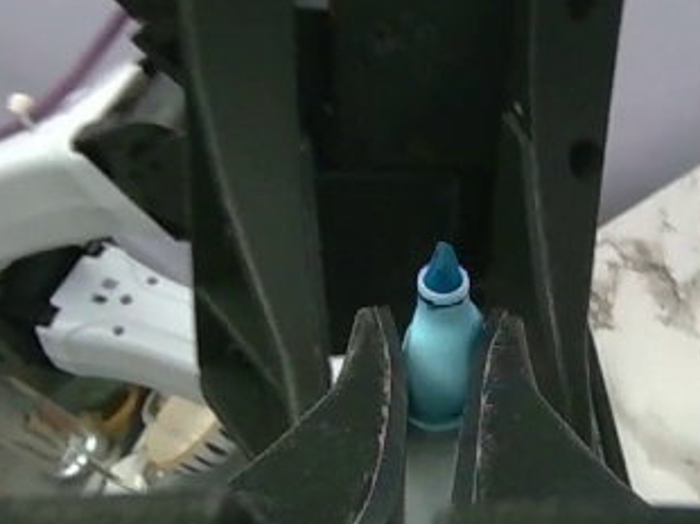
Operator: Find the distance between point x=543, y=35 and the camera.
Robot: 0.174 m
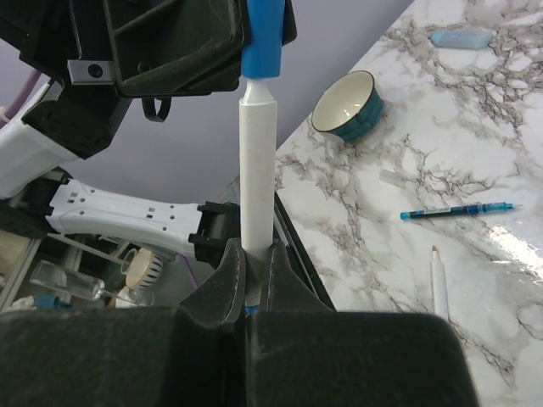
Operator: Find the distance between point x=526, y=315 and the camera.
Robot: 0.279 m
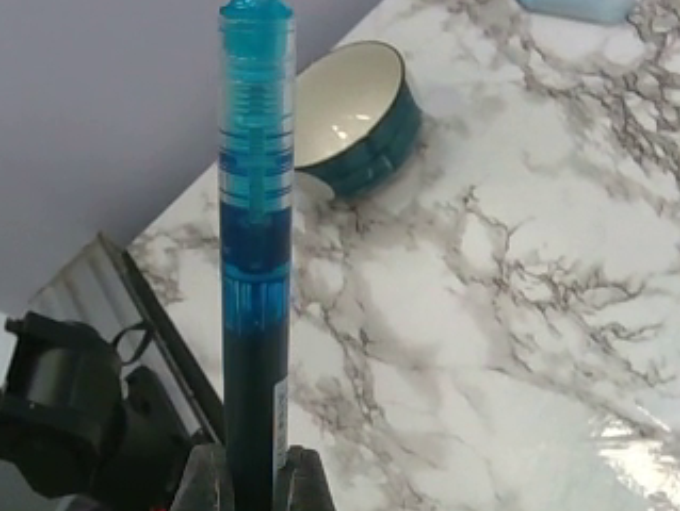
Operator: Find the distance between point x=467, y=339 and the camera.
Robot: 0.492 m
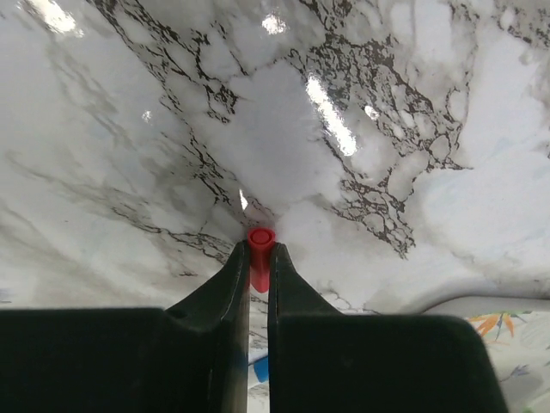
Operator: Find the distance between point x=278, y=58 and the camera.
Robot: 0.106 m
